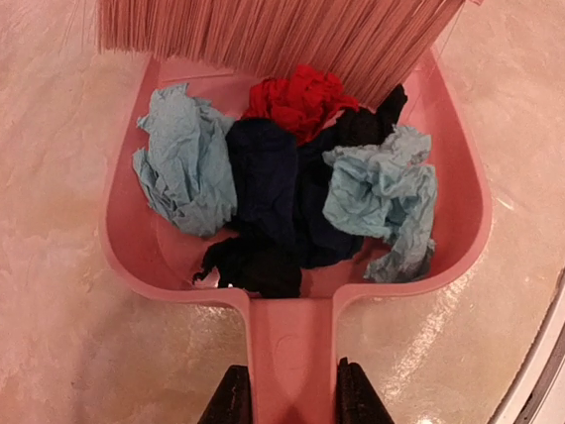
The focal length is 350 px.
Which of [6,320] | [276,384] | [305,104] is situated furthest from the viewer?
[6,320]

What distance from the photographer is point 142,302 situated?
0.444ft

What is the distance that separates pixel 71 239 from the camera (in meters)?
0.146

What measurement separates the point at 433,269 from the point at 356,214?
0.112 ft

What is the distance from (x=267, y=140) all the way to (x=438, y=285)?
0.073 m

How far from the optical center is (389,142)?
0.384 ft

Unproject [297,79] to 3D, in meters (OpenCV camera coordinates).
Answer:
(0.005, -0.046, 0.115)

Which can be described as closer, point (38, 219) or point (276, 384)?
point (276, 384)

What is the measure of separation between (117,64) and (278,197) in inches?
5.34

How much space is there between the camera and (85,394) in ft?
0.410

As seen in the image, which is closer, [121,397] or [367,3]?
[367,3]

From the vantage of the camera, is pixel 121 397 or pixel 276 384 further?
pixel 121 397

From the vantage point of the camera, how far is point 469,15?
16.5 centimetres

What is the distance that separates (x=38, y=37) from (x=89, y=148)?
0.133m

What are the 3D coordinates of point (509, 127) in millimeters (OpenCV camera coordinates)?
(111, -41, 143)

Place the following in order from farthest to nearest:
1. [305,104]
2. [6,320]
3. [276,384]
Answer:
[6,320]
[305,104]
[276,384]

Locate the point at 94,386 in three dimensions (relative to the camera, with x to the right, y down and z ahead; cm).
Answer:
(-8.3, 7.7, 12.6)

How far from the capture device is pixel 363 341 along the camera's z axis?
124 mm

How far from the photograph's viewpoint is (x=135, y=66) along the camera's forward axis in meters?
0.171

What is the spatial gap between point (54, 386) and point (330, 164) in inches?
6.24

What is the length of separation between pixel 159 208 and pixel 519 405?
0.171 meters

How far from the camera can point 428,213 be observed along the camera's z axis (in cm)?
11.5

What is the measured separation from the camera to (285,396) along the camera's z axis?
0.075 metres
